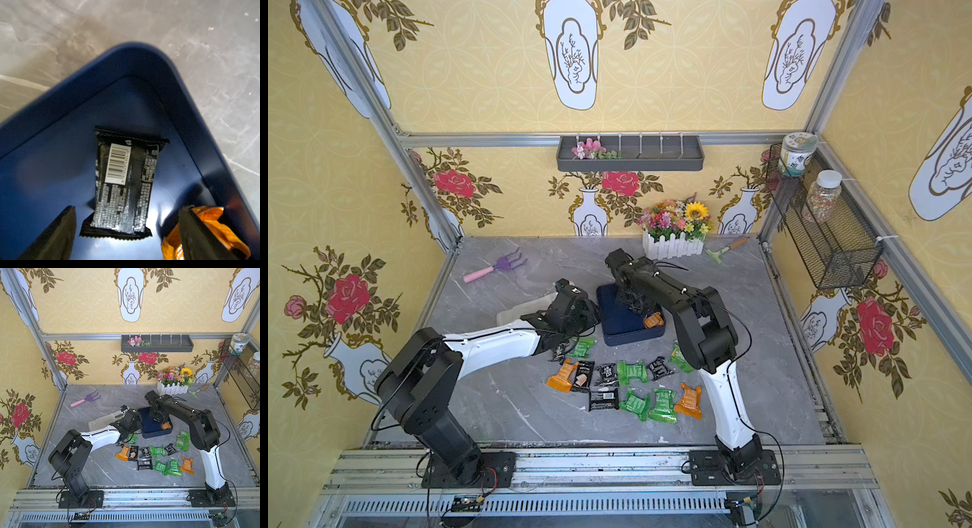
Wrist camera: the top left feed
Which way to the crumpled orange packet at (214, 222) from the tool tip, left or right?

Right, as far as I can tell.

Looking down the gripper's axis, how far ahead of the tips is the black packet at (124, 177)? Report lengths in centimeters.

Approx. 1.9 centimeters.

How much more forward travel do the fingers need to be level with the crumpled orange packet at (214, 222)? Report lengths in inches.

0.4 inches more.

